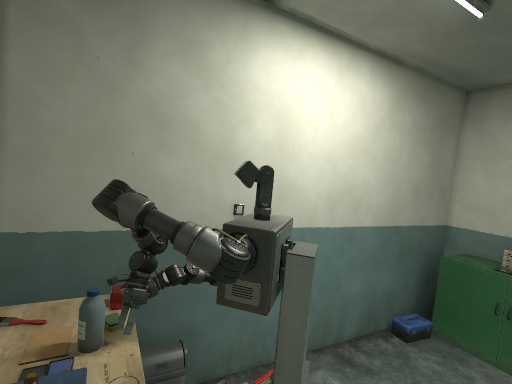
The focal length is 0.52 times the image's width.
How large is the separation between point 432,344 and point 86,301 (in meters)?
3.36

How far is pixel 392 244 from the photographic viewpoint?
10.005 ft

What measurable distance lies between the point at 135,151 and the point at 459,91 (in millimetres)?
3776

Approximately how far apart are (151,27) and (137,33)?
3.81 inches

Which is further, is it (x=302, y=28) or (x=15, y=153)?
(x=302, y=28)

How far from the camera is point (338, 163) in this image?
2.54m

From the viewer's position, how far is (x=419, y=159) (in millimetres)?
3125

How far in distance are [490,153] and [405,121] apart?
1195mm

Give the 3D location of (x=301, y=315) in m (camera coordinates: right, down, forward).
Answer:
(0.149, 0.405, 0.900)

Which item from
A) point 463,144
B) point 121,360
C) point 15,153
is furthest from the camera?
point 463,144

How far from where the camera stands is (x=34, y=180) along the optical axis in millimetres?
1495

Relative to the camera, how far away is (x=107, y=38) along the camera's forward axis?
1.59 meters

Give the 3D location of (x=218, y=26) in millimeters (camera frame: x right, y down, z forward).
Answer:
(-257, -1136, 1884)

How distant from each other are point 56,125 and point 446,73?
3610 millimetres

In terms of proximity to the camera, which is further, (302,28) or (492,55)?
(492,55)

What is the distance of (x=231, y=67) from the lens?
1.96 m

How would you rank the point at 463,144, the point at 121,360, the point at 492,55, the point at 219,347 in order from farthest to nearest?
the point at 463,144 → the point at 492,55 → the point at 219,347 → the point at 121,360

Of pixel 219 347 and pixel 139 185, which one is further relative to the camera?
pixel 219 347

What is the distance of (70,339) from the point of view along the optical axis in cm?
108.7

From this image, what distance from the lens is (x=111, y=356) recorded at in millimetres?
1026

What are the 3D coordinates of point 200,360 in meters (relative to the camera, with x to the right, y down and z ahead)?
(-0.420, 1.276, 2.079)

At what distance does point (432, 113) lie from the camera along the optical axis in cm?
315.2

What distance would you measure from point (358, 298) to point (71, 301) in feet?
8.38
